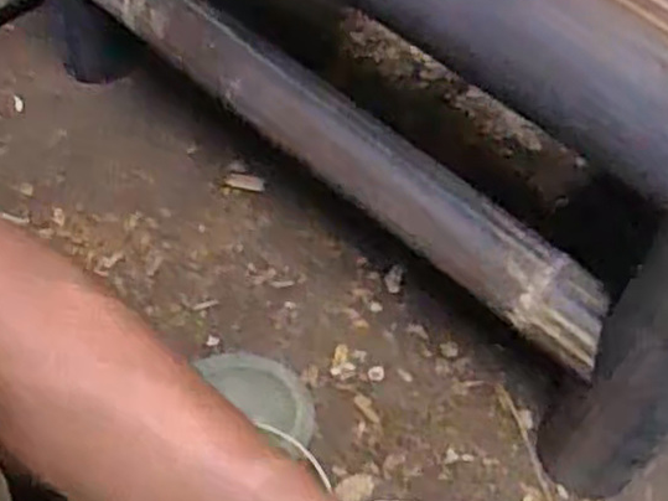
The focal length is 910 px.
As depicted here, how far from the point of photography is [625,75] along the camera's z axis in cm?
43.7

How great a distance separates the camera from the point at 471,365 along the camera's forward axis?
2.358 feet

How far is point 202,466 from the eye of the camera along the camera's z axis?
0.304 metres

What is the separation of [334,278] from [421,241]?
16.0 cm

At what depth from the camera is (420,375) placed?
0.718 m

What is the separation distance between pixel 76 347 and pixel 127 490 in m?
0.052

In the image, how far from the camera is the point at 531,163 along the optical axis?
0.849 m

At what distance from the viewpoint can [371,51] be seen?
0.924 m

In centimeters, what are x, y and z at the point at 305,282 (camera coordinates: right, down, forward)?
(-2.4, 2.6, 75.7)

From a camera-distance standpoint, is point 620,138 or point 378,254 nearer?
point 620,138

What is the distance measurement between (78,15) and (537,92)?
0.541 meters

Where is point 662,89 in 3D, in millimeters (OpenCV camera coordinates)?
(149, -73, 428)

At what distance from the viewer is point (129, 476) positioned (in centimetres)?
30.8

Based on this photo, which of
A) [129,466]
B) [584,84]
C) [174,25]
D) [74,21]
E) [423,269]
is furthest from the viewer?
[74,21]

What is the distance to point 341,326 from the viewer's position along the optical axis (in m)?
0.743

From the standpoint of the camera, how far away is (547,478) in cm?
67.2

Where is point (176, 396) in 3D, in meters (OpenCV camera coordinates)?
(-0.055, 0.051, 0.318)

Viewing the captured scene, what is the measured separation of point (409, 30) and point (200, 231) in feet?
1.137

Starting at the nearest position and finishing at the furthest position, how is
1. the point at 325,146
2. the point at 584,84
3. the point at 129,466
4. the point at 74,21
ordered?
1. the point at 129,466
2. the point at 584,84
3. the point at 325,146
4. the point at 74,21

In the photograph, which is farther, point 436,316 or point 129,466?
point 436,316

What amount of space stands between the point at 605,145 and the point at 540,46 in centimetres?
5.8

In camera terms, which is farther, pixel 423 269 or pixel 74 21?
pixel 74 21

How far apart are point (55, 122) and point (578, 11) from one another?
0.551m
